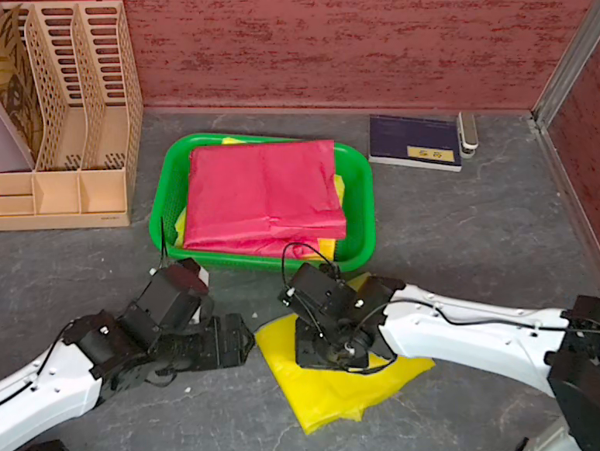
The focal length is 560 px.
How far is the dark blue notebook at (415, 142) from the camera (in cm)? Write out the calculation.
Actual size ≈ 18.4 cm
Edge pixels: (370, 139), (460, 145)
Apparent size = √((460 - 370)² + (145 - 139)²) = 90 px
Distance = focal length × actual size / apparent size = 560 × 18.4 / 90 = 114.5 cm
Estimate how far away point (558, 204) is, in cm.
109.1
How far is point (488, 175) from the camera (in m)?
1.130
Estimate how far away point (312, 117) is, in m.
1.226
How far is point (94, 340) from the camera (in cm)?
58.1
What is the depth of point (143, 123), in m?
1.207
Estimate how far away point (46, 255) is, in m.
1.011
